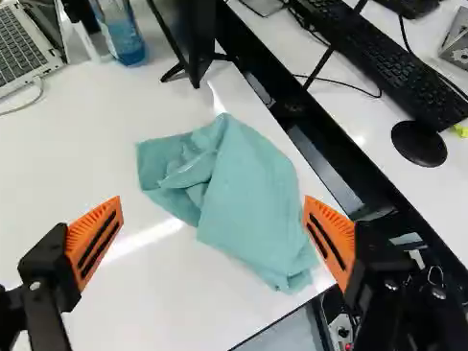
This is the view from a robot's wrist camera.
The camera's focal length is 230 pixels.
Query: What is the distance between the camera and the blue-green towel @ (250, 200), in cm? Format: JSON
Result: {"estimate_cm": 32.5}
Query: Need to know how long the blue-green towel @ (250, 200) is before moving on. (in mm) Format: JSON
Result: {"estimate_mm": 290}
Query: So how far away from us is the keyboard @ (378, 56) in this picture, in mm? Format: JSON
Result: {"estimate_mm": 447}
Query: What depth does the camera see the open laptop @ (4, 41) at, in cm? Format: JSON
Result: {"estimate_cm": 50.1}
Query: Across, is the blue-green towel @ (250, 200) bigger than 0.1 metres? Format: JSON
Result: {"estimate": true}
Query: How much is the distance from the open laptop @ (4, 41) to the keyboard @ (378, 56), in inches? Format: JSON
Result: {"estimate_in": 31.2}
